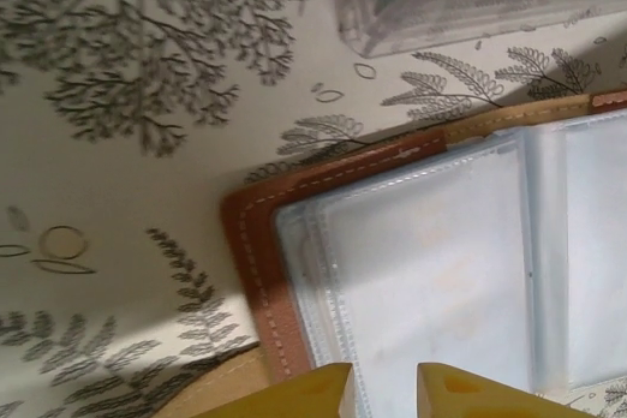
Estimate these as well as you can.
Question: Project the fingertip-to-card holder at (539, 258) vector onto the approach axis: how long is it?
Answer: ~4.5 cm.

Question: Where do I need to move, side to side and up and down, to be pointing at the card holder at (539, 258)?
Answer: 4.4 cm to the right, 0.2 cm up.

